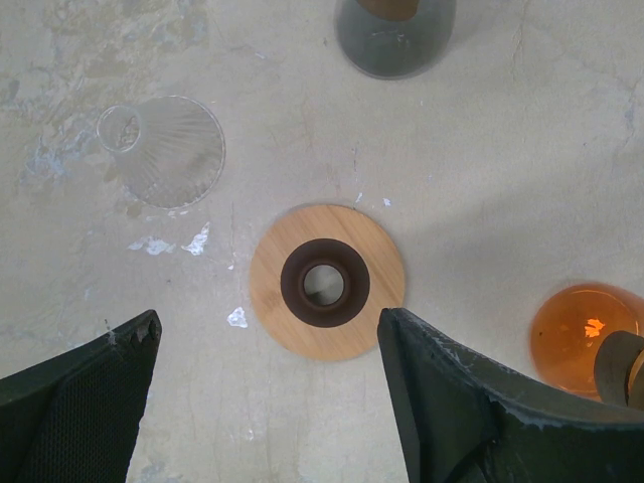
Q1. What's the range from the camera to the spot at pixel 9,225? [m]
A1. 0.364

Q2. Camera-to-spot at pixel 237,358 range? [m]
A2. 0.351

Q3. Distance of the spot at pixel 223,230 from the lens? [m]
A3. 0.351

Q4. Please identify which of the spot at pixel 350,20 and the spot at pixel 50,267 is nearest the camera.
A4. spot at pixel 350,20

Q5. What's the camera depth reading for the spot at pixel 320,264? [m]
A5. 0.330

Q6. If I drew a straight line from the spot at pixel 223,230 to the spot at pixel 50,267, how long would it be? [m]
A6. 0.159

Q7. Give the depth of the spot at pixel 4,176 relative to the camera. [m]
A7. 0.365

